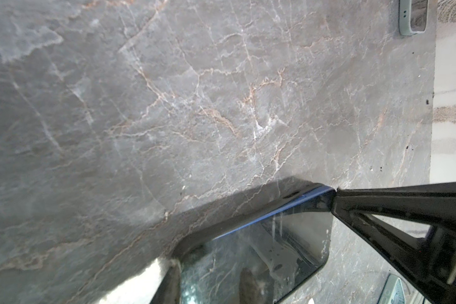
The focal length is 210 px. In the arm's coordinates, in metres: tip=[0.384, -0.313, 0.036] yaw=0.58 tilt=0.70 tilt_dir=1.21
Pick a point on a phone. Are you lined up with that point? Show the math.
Phone: at (409, 12)
Spot straight below the gripper: (187, 258)
Gap right in the image ≈ 0.301 m
Gap up in the image ≈ 0.204 m
Image right, in the arm's axes = (cos(yaw), sin(yaw)) = (cos(0.58), sin(0.58)) = (0.836, 0.548)
Image up, in the arm's axes = (-sin(yaw), cos(yaw)) = (-0.548, 0.836)
Move = gap right × image right + gap up × image up = 0.301 × (0.836, 0.548) + 0.204 × (-0.548, 0.836) = (0.140, 0.335) m
Goal = tip + move = (0.384, -0.313) + (0.140, 0.335) = (0.524, 0.022) m
Length of the move = √(0.140² + 0.335²) = 0.363 m
Lined up (within 0.02 m)? 0.363 ≥ 0.02, so no
